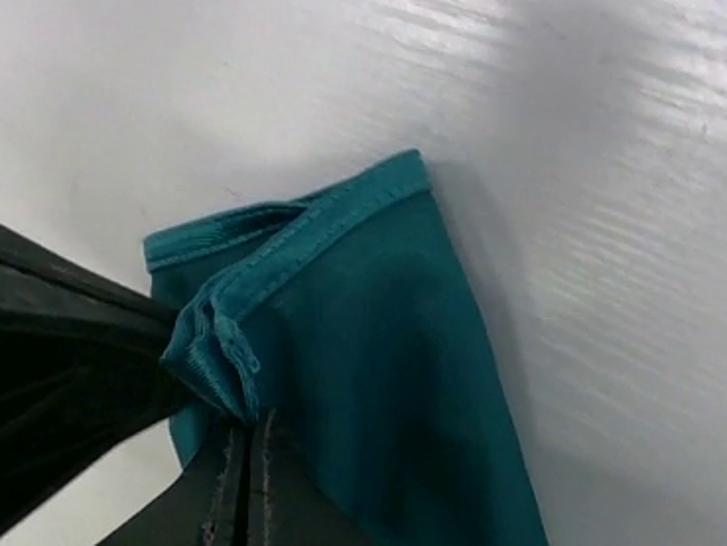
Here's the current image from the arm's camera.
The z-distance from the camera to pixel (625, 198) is 15.1 centimeters.
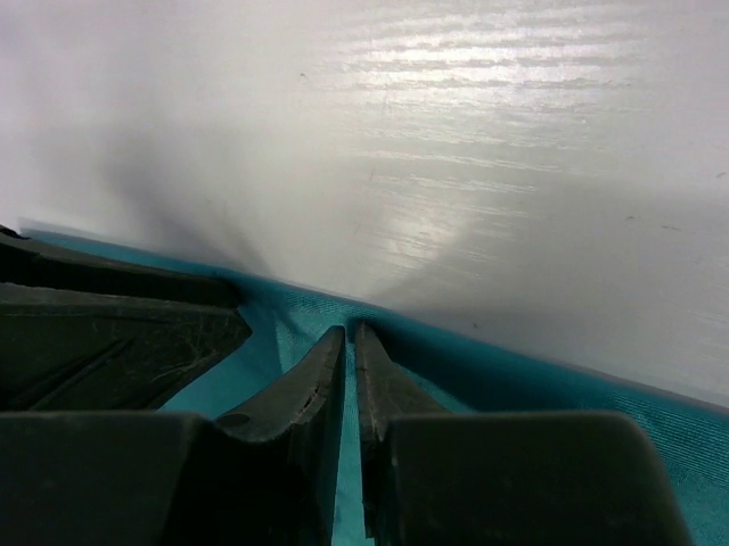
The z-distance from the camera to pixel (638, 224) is 9.4 centimeters.
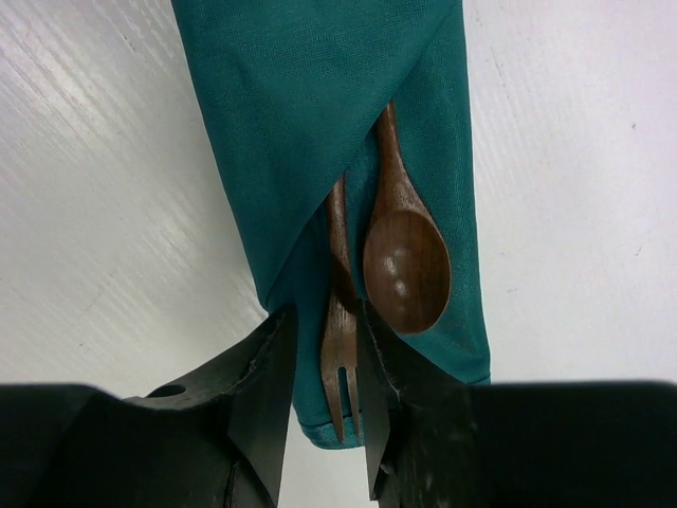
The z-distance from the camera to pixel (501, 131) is 15.9 centimeters.
